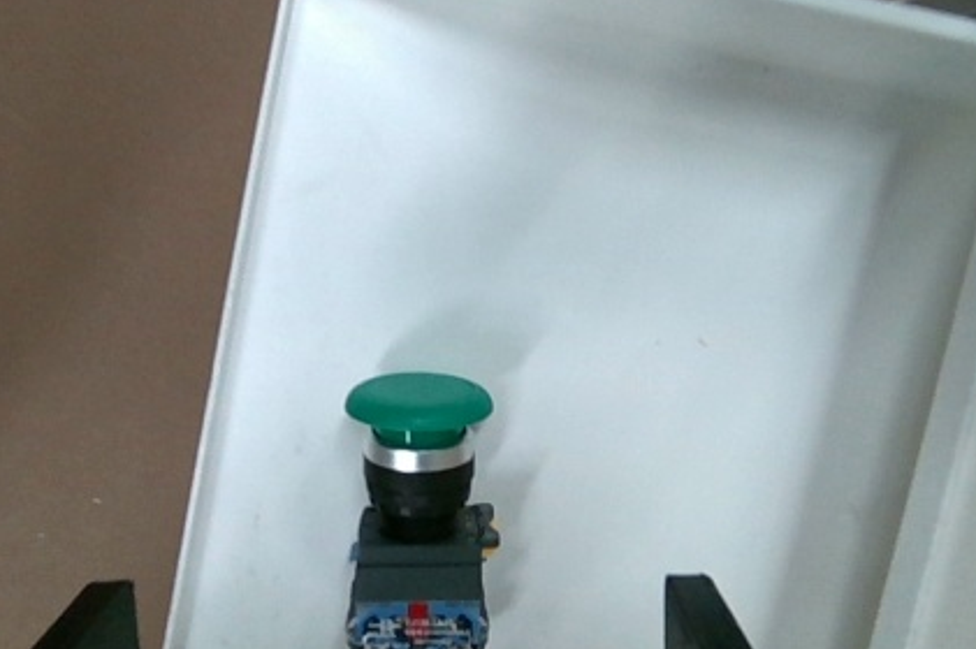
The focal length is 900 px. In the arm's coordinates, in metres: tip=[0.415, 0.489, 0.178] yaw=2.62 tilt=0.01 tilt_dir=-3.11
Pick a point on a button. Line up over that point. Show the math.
Button: pixel (416, 511)
Spot straight below the gripper: (411, 479)
Offset right in the image ~ 0.001 m
Offset up in the image ~ -0.009 m
Image right, in the arm's axes = (cos(yaw), sin(yaw)) = (cos(2.62), sin(2.62)) = (-0.867, 0.498)
Image up, in the arm's axes = (-sin(yaw), cos(yaw)) = (-0.498, -0.867)
Move = offset right * image right + offset up * image up = 0.001 * (-0.867, 0.498) + (-0.009) * (-0.498, -0.867) = (0.004, 0.008) m
Goal = tip + move = (0.415, 0.489) + (0.004, 0.008) = (0.419, 0.497) m
Distance to move = sqrt(0.004**2 + 0.008**2) = 0.009 m
Lined up to begin with (within 0.02 m)? 0.009 < 0.02, so yes
